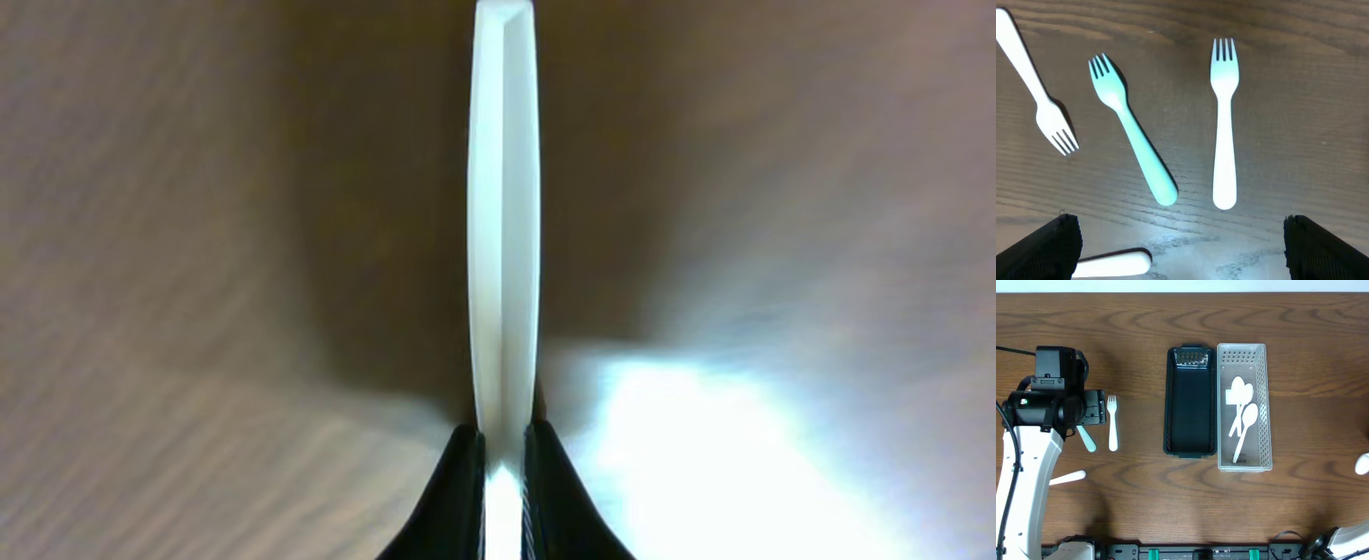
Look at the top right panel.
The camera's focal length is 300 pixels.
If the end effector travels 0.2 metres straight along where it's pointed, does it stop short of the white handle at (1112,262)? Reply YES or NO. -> NO
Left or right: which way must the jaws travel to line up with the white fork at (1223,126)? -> right
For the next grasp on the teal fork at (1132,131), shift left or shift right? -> left
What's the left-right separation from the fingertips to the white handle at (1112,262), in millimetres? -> left 65 millimetres
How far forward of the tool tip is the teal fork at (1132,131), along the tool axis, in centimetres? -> 18.3 centimetres
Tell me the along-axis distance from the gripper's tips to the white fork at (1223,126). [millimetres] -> 181 millimetres
